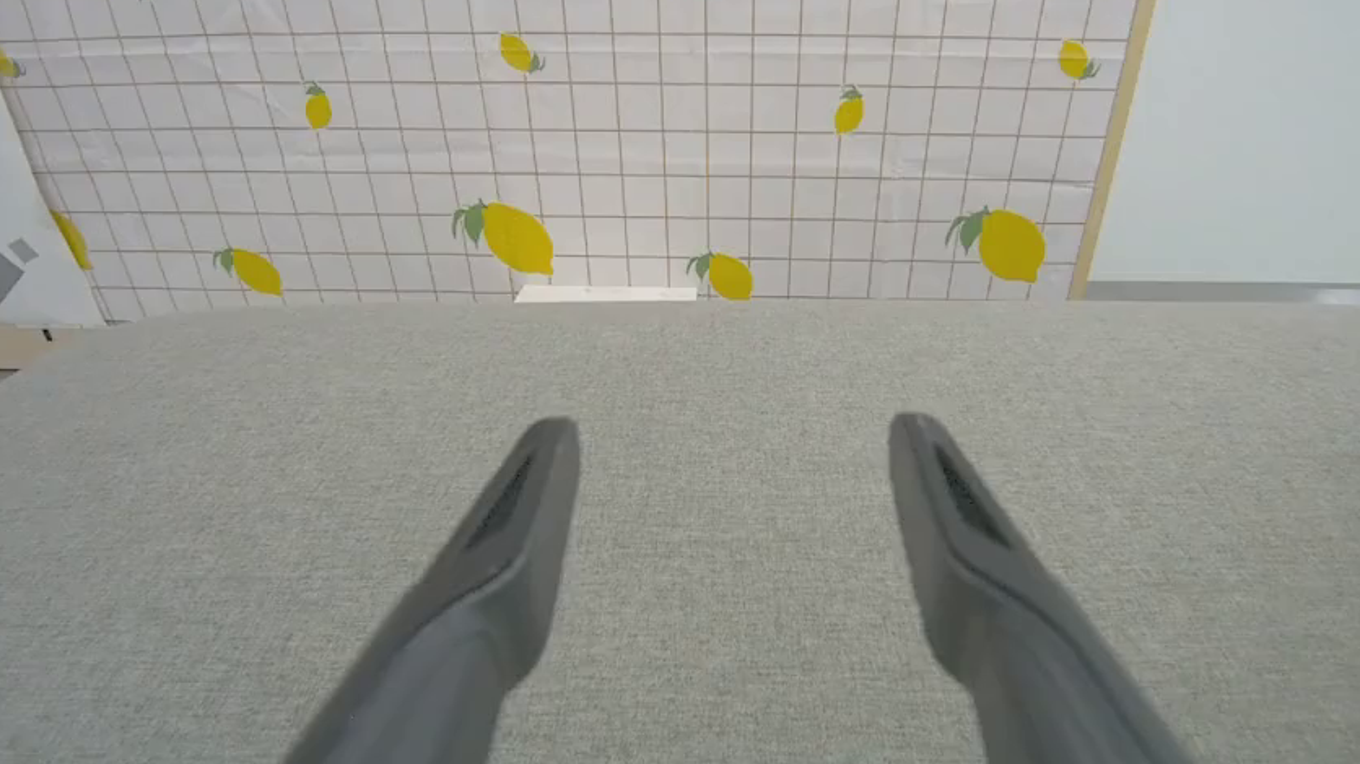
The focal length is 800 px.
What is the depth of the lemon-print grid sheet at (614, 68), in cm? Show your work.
Physical span ~ 125.3 cm
Opposite edges: (2, 83), (1124, 57)
Apparent span = sqrt((1124 - 2)**2 + (83 - 57)**2) = 1122 px
Distance = focal length * physical span / apparent span = 800 * 125.3 / 1122 = 89.3 cm
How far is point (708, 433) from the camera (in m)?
0.33
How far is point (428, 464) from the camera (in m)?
0.32
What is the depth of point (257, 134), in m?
0.91
